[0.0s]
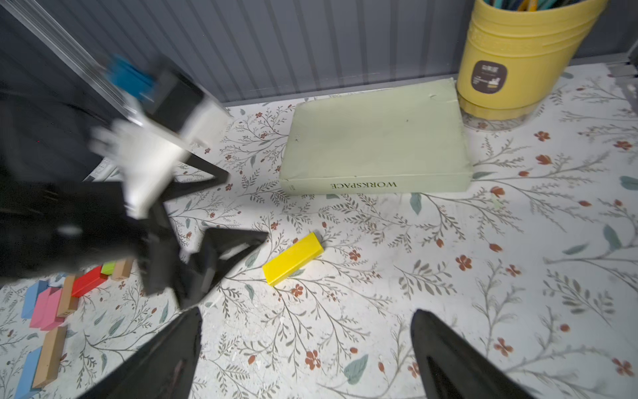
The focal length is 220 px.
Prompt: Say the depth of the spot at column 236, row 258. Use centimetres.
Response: That's 19.1 cm.

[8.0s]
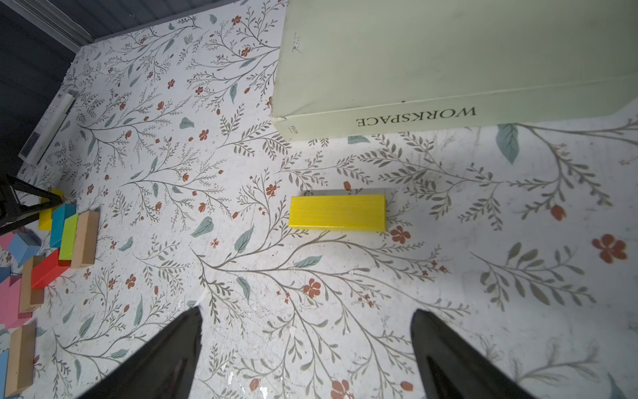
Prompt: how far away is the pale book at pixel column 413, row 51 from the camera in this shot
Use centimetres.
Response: Approximately 19.2 cm.

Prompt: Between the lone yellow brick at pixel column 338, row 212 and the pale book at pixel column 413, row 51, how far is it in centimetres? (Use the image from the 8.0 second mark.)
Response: It's about 14.5 cm.

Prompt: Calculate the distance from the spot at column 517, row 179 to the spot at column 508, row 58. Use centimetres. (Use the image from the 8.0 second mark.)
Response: ~8.5 cm

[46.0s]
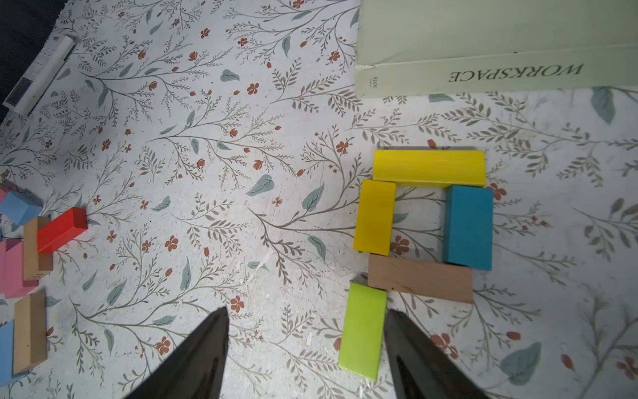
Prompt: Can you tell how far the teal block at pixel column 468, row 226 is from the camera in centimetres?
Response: 17.8 cm or so.

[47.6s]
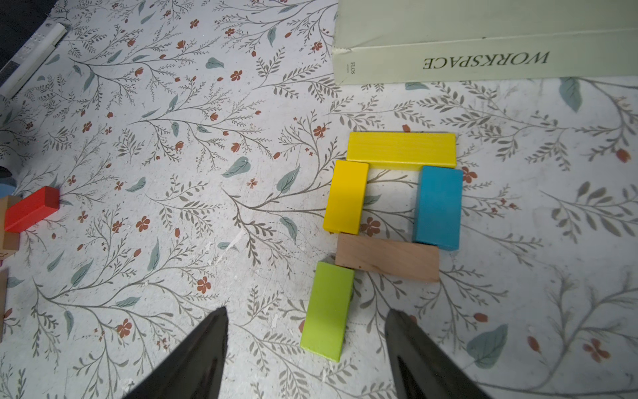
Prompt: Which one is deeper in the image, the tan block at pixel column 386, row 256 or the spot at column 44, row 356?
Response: The spot at column 44, row 356 is more distant.

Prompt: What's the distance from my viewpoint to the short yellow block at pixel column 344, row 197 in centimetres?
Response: Close to 19.4 cm.

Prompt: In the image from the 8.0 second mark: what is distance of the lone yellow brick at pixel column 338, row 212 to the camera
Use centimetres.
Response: Roughly 20.4 cm.

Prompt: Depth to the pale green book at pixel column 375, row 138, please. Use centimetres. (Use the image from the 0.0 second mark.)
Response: I'd estimate 34.6 cm.

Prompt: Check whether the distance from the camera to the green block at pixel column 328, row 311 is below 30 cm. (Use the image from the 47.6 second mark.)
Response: Yes.

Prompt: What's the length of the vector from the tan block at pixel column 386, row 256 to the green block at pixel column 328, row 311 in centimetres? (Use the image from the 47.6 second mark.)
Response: I'd say 5.9 cm.

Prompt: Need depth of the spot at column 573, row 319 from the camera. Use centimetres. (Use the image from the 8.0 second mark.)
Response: About 14.5 cm from the camera.

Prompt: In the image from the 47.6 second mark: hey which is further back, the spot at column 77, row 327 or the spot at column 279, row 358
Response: The spot at column 77, row 327 is the more distant one.

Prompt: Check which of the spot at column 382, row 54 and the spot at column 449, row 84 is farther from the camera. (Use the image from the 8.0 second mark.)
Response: The spot at column 382, row 54 is further.

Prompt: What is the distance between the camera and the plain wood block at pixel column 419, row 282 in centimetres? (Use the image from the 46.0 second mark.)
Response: About 17.6 cm from the camera.

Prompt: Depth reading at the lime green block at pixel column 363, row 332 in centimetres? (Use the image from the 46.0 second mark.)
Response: 17.5 cm from the camera.

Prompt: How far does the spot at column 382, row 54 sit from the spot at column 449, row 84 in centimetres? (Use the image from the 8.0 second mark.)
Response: My estimate is 6.4 cm.

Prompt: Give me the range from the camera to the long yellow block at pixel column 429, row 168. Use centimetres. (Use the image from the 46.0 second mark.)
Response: I'd say 19.7 cm.

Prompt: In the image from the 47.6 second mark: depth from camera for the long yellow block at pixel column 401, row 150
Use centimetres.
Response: That's 19.7 cm.

